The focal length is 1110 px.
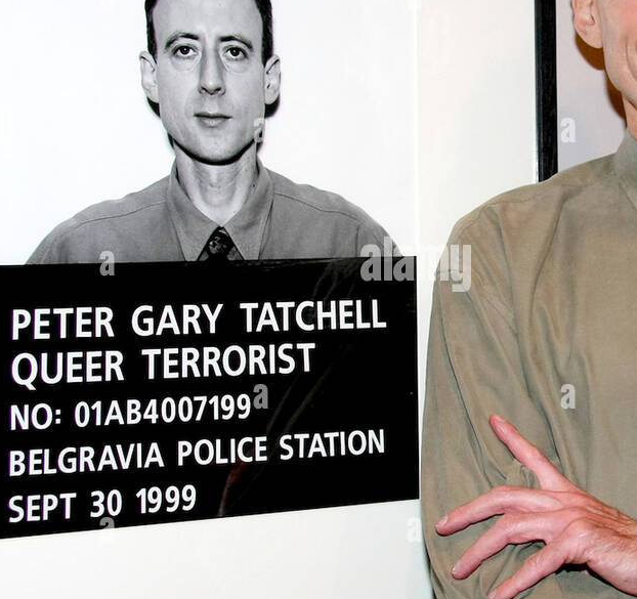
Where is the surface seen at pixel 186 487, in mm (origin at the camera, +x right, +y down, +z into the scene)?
(-152, 220, 1304)

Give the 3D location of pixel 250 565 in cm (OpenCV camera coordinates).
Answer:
(-8, 32, 133)

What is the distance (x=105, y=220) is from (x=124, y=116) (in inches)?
4.8

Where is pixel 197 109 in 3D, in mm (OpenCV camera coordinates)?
(-141, -223, 1317)

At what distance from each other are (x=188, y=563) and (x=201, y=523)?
0.05 metres

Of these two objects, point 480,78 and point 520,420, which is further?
point 480,78

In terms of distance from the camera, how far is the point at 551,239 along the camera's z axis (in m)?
1.33

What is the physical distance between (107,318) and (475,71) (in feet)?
1.89

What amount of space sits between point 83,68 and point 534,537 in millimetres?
716

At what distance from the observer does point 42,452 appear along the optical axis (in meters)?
1.25

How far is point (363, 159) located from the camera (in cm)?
139

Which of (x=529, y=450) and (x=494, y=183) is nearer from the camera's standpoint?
(x=529, y=450)

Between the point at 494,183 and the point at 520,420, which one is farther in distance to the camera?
the point at 494,183

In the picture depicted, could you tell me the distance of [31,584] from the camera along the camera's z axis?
1252 mm

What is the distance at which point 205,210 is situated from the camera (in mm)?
1321

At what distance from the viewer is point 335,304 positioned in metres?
1.37

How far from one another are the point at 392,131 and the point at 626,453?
0.50 m

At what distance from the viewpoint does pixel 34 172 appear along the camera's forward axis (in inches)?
49.6

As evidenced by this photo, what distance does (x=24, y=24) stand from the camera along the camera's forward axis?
4.11ft

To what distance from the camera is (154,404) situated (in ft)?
4.23

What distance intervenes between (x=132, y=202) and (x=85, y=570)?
422mm
